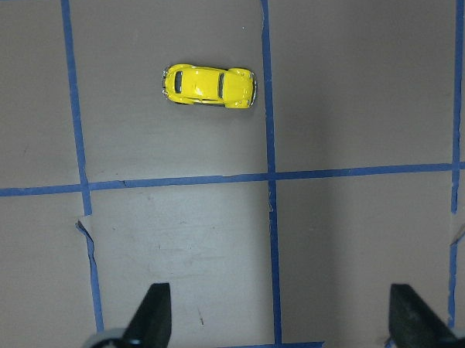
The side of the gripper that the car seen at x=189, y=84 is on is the left.
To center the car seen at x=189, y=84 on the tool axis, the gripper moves 8 centimeters to the left and 12 centimeters up.
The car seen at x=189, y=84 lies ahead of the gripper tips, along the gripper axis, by 27 centimeters.
